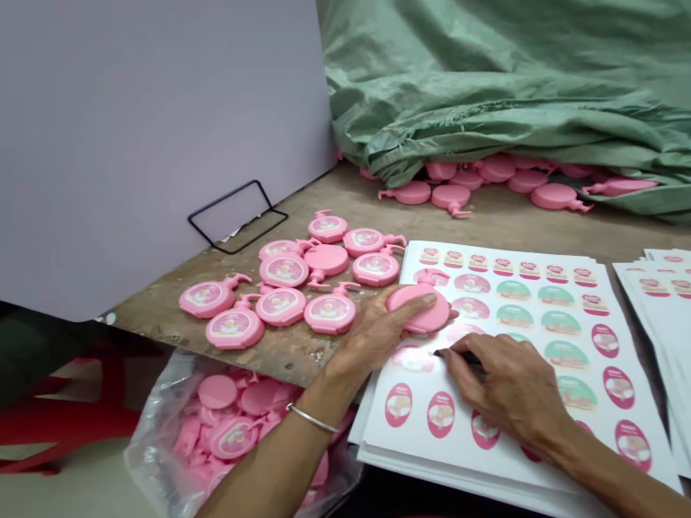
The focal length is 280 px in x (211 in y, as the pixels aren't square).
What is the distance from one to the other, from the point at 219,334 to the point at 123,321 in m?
0.173

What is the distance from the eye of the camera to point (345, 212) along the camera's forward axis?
1.743 ft

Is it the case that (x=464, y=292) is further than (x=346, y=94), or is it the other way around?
(x=346, y=94)

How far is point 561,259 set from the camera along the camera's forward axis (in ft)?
1.225

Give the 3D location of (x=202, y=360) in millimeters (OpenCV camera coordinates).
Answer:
(-233, 222, 452)

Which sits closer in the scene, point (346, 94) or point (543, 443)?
point (543, 443)

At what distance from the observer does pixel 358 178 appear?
1.993 feet

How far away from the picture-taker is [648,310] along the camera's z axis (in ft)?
1.040

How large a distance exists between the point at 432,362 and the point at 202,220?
1.387 feet

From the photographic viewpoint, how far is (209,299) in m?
0.381

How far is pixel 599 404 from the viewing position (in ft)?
0.774

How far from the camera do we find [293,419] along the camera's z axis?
0.767 ft

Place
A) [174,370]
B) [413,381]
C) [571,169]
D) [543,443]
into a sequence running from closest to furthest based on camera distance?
[543,443] → [413,381] → [174,370] → [571,169]

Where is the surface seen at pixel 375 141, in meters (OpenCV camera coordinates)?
(0.050, -0.253, 0.474)

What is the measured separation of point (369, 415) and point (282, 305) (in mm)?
193

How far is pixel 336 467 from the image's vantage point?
1.140 ft

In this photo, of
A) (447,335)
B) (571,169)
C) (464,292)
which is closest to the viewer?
(447,335)

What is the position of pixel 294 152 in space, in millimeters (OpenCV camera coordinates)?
(-105, -294, 615)

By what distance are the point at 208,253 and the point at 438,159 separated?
1.468ft

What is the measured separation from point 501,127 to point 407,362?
0.448m

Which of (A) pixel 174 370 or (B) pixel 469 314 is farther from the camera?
(A) pixel 174 370

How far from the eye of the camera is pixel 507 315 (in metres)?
0.318

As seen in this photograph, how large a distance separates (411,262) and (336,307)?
0.135 meters
